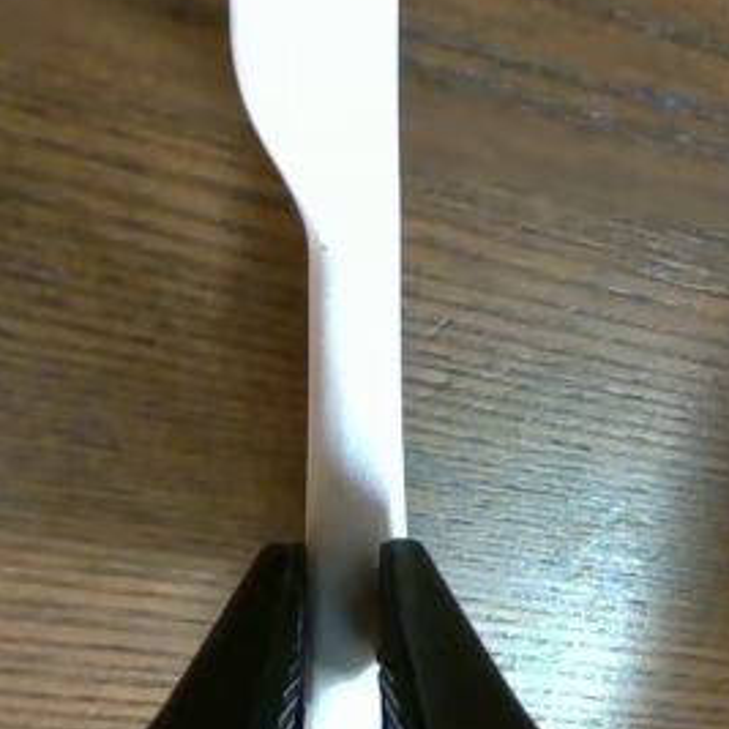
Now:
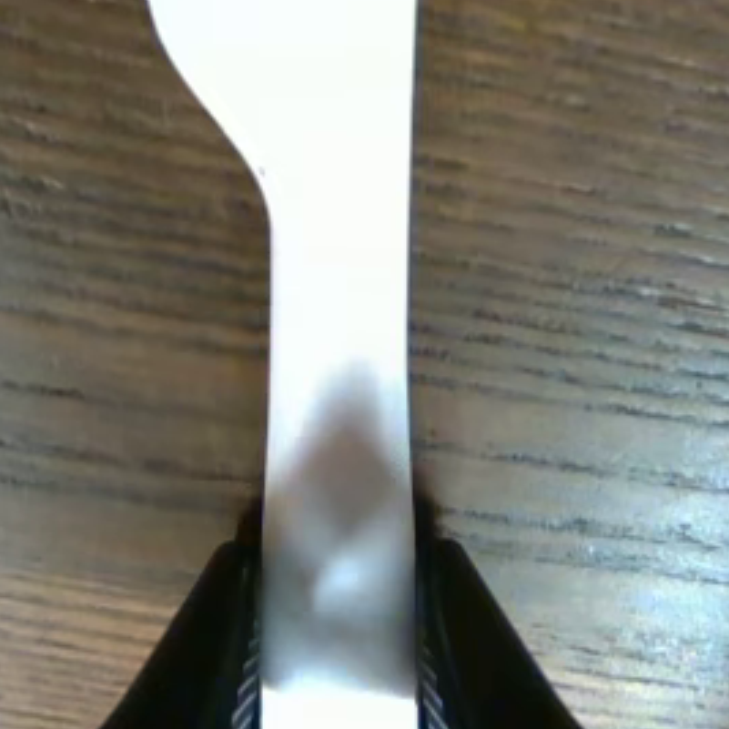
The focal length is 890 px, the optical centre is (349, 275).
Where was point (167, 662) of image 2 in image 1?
on the gripper
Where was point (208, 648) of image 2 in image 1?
on the gripper
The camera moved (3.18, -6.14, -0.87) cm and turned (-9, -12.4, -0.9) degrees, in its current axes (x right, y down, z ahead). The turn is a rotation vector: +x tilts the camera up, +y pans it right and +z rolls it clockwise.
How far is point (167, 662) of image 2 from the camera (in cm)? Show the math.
In image 1: it moves with the camera, so can't triangulate
Estimated depth: about 6.7 cm
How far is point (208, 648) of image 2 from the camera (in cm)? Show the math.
In image 1: it moves with the camera, so can't triangulate
Estimated depth: about 6.9 cm
